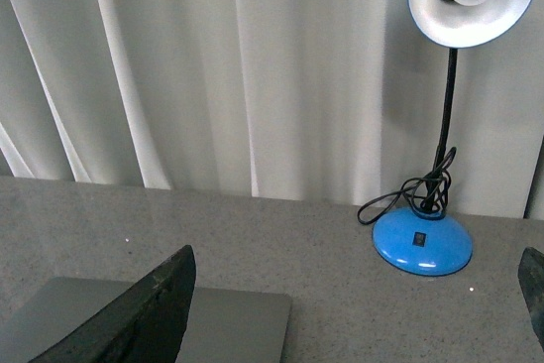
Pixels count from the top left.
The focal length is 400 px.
**With depth held fixed, what translation aligns the gripper with the laptop at (230,354)?**
left: 3.8 inches / down: 11.5 inches

